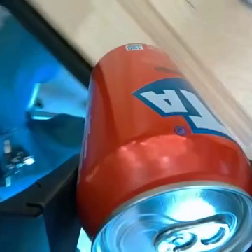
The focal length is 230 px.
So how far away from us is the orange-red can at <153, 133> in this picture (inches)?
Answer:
The orange-red can at <153, 133> sits about 2.8 inches away.
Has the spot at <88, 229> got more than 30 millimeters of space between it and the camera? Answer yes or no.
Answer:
Yes.
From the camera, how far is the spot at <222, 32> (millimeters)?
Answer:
It's 224 millimeters away.
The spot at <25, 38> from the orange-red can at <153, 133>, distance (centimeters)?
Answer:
approx 27.8 centimeters
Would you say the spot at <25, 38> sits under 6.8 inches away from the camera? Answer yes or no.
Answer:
No.
